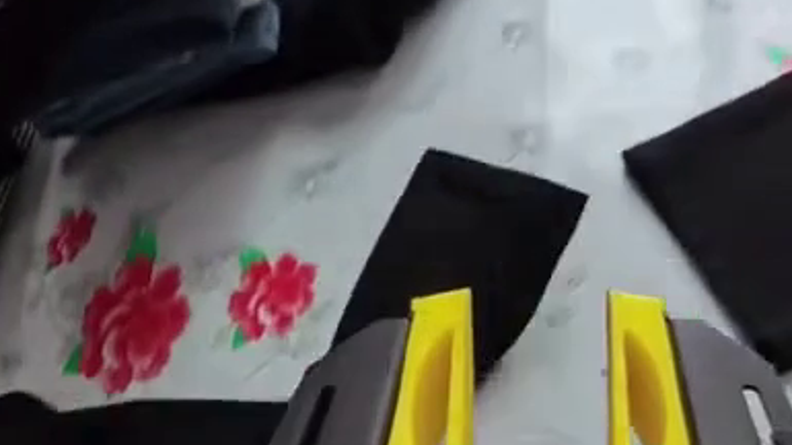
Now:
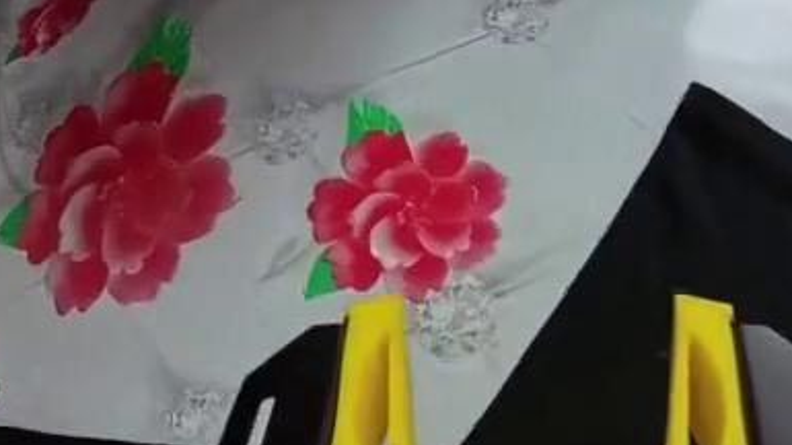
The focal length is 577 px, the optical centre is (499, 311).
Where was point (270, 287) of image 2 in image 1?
[214, 354]
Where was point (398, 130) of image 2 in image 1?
[264, 258]
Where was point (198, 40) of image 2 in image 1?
[160, 236]
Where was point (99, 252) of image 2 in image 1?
[127, 361]
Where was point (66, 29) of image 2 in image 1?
[81, 245]
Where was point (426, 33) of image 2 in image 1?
[272, 204]
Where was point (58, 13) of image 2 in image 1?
[72, 237]
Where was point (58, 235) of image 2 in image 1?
[102, 360]
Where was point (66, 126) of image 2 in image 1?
[95, 301]
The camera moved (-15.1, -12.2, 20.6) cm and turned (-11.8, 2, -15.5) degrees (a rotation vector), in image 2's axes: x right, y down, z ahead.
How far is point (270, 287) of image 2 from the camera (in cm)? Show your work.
Same point in image 1: (214, 354)
Lens distortion: too large to triangulate
Estimated depth ≈ 25.9 cm
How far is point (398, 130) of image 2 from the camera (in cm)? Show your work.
Same point in image 1: (264, 258)
Lens distortion: too large to triangulate
Estimated depth ≈ 27.2 cm
